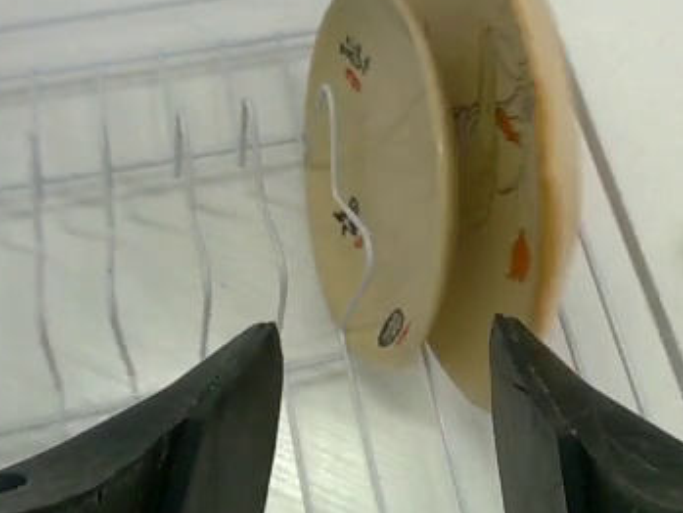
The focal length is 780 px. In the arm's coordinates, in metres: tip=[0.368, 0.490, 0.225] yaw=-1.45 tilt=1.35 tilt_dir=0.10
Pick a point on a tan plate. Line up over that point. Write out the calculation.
Tan plate: pixel (372, 53)
Spot straight below the gripper: (356, 503)
Error right in the image ~ -0.001 m
Error up in the image ~ 0.150 m
Image right, in the arm's axes = (cos(yaw), sin(yaw)) = (cos(-1.45), sin(-1.45)) = (0.121, -0.993)
Image up, in the arm's axes = (-sin(yaw), cos(yaw)) = (0.993, 0.121)
Move = error right * image right + error up * image up = -0.001 * (0.121, -0.993) + 0.150 * (0.993, 0.121) = (0.149, 0.019) m
New position = tip + move = (0.368, 0.490) + (0.149, 0.019) = (0.517, 0.509) m
Length of the move = sqrt(0.149**2 + 0.019**2) = 0.150 m
Lined up to begin with (within 0.02 m)? 0.150 >= 0.02, so no
